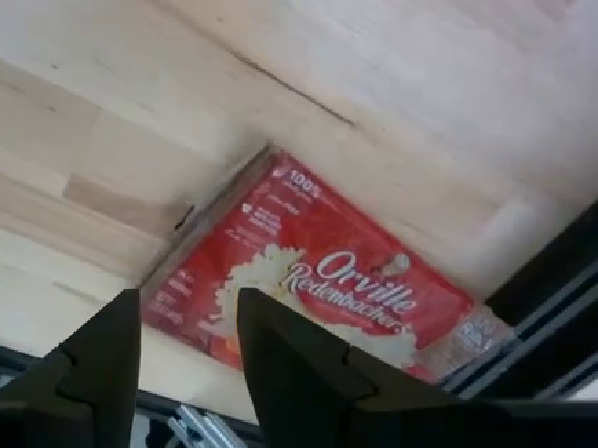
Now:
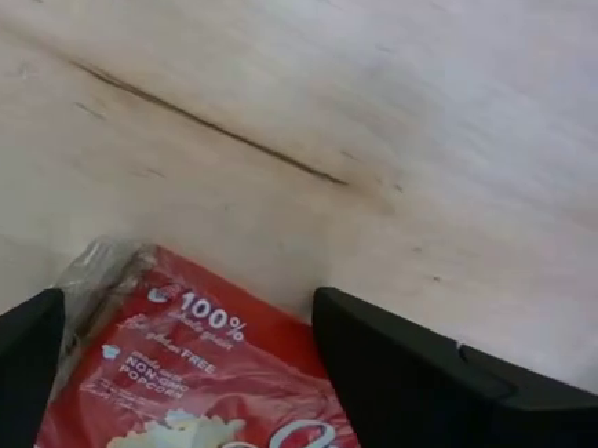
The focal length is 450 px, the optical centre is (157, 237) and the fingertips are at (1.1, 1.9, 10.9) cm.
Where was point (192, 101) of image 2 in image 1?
[286, 75]
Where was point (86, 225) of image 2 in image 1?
[220, 139]
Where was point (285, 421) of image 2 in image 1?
[330, 250]
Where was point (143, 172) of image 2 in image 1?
[255, 112]
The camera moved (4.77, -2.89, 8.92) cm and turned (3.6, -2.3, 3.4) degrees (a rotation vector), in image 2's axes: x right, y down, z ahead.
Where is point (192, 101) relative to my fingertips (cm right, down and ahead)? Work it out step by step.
In image 1: (286, 75)
Lens distortion: small
Without the rotation = (286, 75) rotated by (-3.6, 2.3, -3.4) degrees = (294, 97)
Parallax in x = 294 − 192 = 102 px
Pixels from centre = 294 − 157 = 137 px
Depth = (focal length × move right − pixels from centre × move ahead) / parallax = (450 × 4.77 − 137 × 8.92) / 102 = (2146.5 − 1222.04) / 102 = 924.46 / 102 = 9.1 cm
Right of the camera = (x − centre x) × depth / focal length = (192 − 157) × 9.1 / 450 = 0.7 cm
Down from the camera = (y − centre y) × depth / focal length = (101 − 237) × 9.1 / 450 = -2.8 cm
Offset = (right, down, depth) − fingertips = (0.7, -2.8, 9.1) − (1.1, 1.9, 10.9) = (-0.4, -4.7, -1.8) cm
Between the fingers? no
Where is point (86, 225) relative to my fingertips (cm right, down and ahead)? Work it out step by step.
In image 1: (220, 139)
Lens distortion: small
Without the rotation = (220, 139) rotated by (-3.6, 2.3, -3.4) degrees = (233, 164)
Parallax in x = 233 − 86 = 147 px
Pixels from centre = 233 − 157 = 76 px
Depth = (focal length × move right − pixels from centre × move ahead) / parallax = (450 × 4.77 − 76 × 8.92) / 147 = (2146.5 − 677.92) / 147 = 1468.58 / 147 = 10.0 cm
Right of the camera = (x − centre x) × depth / focal length = (86 − 157) × 10.0 / 450 = -1.6 cm
Down from the camera = (y − centre y) × depth / focal length = (225 − 237) × 10.0 / 450 = -0.3 cm
Offset = (right, down, depth) − fingertips = (-1.6, -0.3, 10.0) − (1.1, 1.9, 10.9) = (-2.7, -2.2, -0.9) cm
Between the fingers? no
